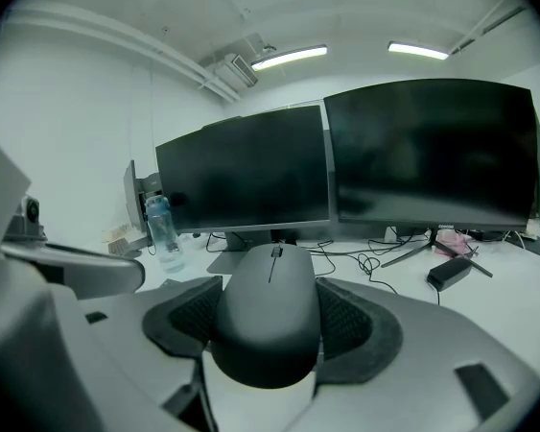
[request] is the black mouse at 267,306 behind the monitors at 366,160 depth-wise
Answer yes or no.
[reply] No.
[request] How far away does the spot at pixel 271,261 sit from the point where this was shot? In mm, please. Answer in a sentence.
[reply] The spot at pixel 271,261 lies at roughly 101 millimetres from the camera.
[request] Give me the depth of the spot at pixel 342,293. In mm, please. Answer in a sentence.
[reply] In camera coordinates, the spot at pixel 342,293 has a depth of 63 millimetres.
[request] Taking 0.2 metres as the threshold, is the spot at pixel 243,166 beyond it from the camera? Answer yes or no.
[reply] Yes.
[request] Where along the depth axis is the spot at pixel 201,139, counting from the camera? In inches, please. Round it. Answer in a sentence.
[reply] From the viewpoint of this photo, the spot at pixel 201,139 is 15 inches away.
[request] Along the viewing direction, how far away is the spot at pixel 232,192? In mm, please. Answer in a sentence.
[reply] The distance from the camera to the spot at pixel 232,192 is 404 millimetres.
